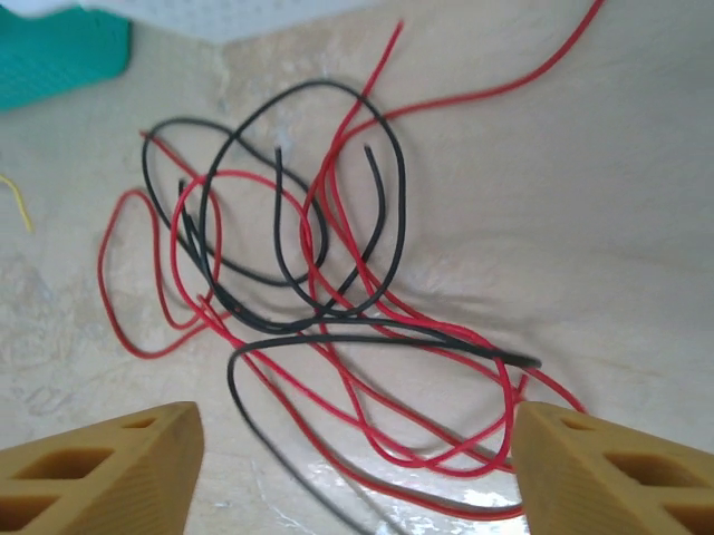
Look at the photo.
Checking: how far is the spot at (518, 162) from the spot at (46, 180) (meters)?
0.338 meters

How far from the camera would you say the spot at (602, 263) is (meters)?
0.180 meters

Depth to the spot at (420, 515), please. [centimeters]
20.2 centimeters

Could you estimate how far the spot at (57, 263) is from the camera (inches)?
12.6 inches

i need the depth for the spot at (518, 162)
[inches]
7.7 inches

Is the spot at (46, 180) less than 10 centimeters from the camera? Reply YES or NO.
NO

